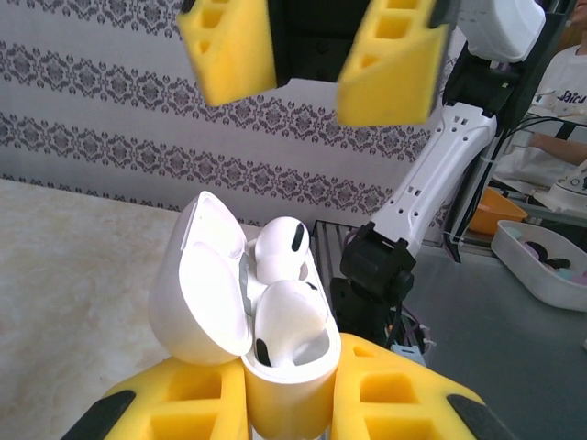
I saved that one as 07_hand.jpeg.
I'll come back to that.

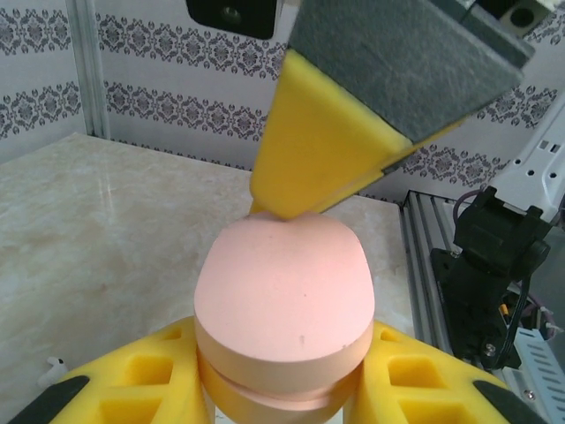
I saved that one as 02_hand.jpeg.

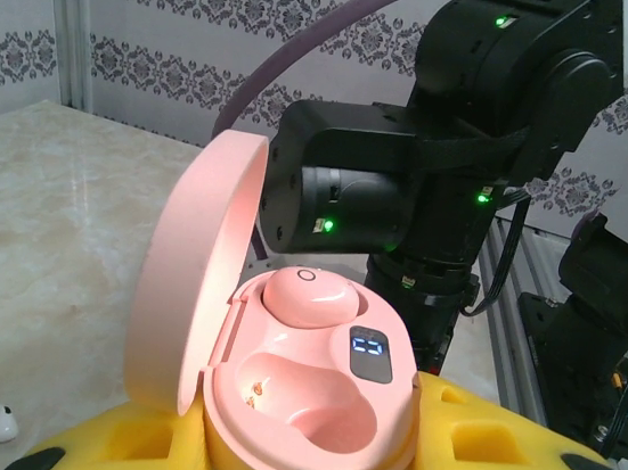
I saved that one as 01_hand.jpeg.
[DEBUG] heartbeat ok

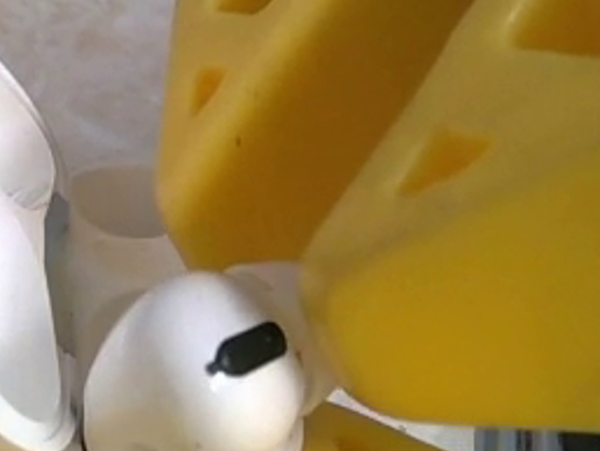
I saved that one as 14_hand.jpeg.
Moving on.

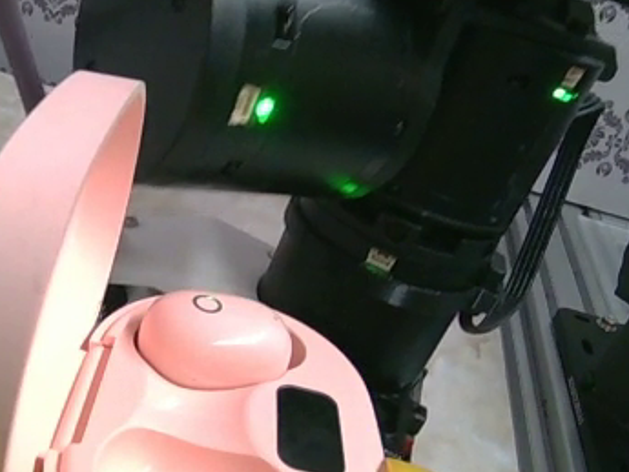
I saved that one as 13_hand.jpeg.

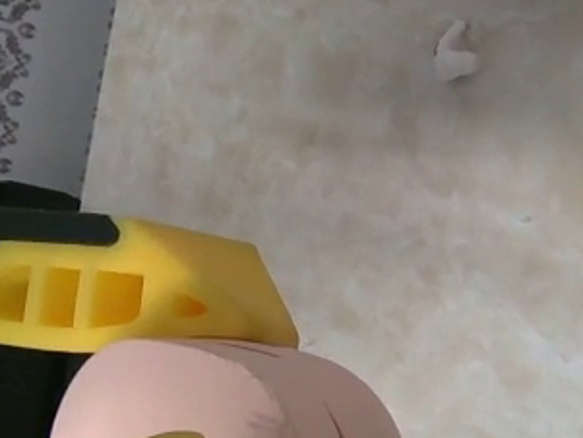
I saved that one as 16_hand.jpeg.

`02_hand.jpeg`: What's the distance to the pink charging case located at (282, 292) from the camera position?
2.8 inches
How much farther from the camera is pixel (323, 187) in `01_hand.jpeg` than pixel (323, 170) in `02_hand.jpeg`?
4.2 inches
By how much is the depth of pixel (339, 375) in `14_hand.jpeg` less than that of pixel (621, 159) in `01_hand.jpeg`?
22.0 inches
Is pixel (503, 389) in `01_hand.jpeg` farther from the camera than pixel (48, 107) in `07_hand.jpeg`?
No
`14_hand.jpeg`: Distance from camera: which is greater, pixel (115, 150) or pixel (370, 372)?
Pixel (115, 150)
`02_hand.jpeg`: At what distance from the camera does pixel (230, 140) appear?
30.3 inches
